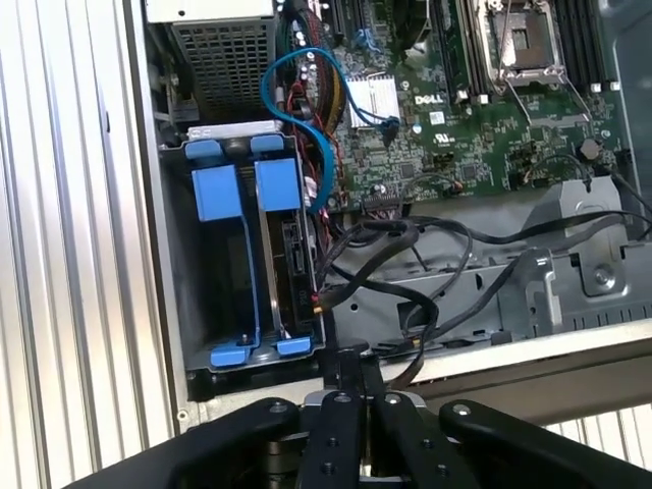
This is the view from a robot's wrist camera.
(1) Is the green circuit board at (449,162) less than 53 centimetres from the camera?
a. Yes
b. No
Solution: a. Yes
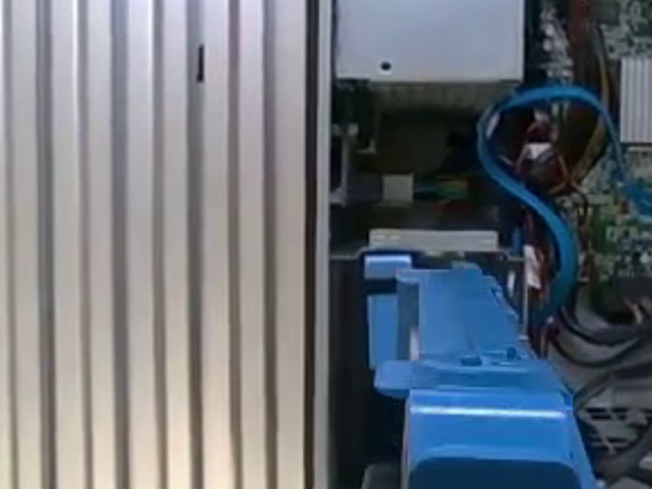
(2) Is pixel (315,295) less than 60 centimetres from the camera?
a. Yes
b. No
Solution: a. Yes
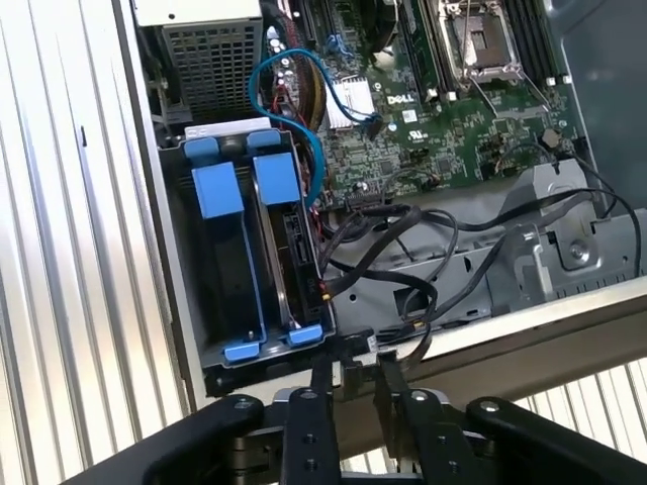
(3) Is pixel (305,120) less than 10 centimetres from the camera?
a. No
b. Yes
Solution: a. No
